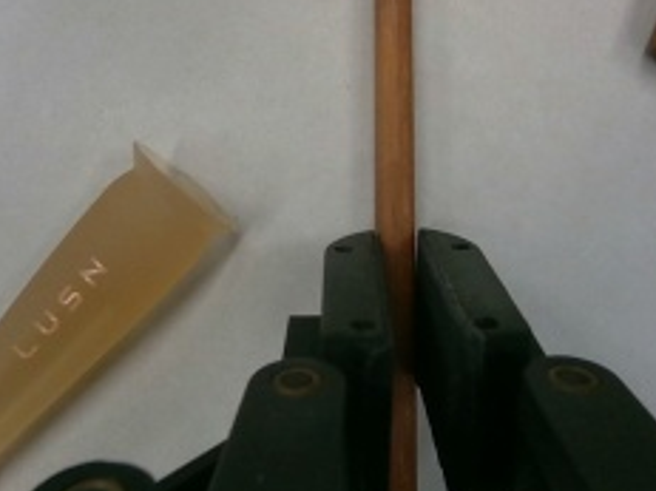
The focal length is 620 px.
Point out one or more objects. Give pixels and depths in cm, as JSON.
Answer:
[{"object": "translucent amber spoon", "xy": [26, 353], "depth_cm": 9.6}, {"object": "brown chopstick", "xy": [393, 69], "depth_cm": 10.0}]

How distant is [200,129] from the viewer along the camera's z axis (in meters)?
0.11

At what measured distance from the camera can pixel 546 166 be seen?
11.1cm

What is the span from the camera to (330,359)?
73 mm

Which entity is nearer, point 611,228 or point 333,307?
point 333,307

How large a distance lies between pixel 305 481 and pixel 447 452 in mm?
29

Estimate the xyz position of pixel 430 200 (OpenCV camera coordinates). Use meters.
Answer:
(0.019, -0.008, 0.110)

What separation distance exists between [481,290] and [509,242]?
0.04 m

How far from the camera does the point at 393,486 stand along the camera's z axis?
0.299 ft

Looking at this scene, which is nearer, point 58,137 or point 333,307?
point 333,307

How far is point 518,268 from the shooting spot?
11.1 cm

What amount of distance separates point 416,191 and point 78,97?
2.44 inches

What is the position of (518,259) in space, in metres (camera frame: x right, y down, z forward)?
(0.035, 0.003, 0.111)

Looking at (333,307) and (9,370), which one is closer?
(333,307)

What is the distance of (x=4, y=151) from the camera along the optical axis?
109 mm

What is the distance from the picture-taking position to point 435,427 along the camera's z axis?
83mm

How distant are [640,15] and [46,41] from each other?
0.11 metres

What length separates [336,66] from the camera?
0.11m
